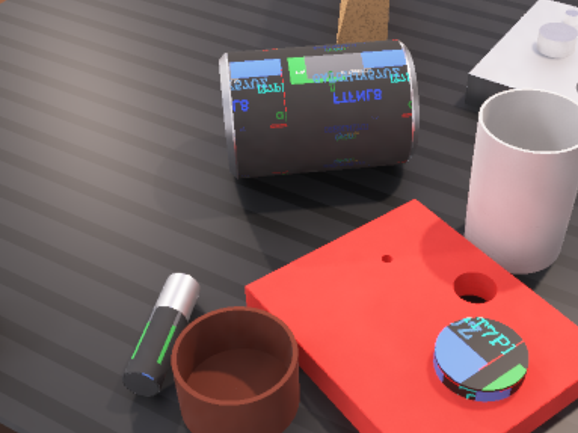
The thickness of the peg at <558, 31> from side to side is 26 mm.
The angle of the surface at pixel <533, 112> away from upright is 0°.
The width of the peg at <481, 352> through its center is 42 mm.
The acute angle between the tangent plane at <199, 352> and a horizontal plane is 89°.
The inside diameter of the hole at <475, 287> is 22 mm.
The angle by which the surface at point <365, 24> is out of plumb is 0°.
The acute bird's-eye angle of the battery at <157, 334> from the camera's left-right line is 77°.
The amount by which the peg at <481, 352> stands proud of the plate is 8 mm.
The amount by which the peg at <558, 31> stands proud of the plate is 12 mm.
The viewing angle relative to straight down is 49°.
